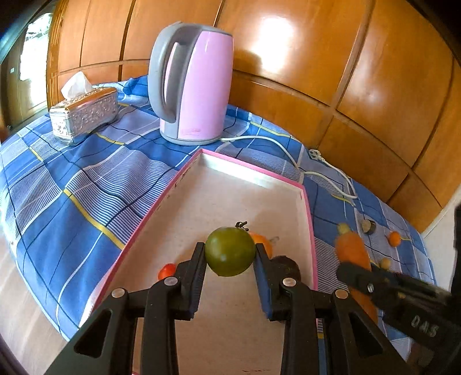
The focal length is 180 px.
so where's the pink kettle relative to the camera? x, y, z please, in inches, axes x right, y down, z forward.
-2.6, -8.2, 9.5
